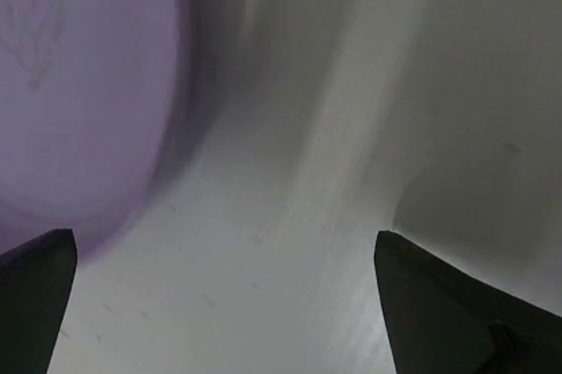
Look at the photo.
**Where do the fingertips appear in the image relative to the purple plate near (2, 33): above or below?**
below

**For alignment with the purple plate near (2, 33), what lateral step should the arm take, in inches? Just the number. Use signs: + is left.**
3.8

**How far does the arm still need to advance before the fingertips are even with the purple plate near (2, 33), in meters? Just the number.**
0.107

